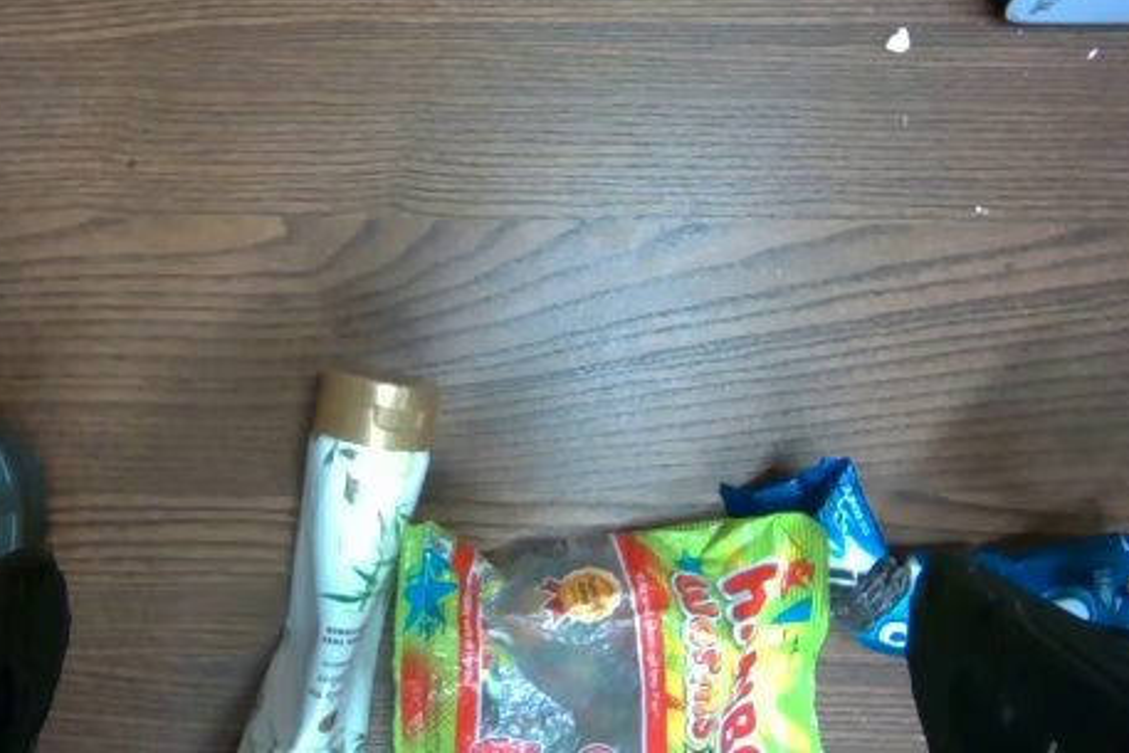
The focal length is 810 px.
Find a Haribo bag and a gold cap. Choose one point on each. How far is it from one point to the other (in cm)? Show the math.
Haribo bag: at (618, 643), depth ≈ 30.5 cm
Gold cap: at (371, 408), depth ≈ 30.2 cm
Gap across the image ≈ 13.0 cm
Depth gap = 30.5 - 30.2 = 0.3 cm
Straight-line distance = √(gap across the image² + depth gap²) = √(13.0² + 0.3²) = 13.0 cm
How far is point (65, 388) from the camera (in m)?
0.349
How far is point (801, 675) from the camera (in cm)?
33.4
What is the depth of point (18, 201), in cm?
35.4
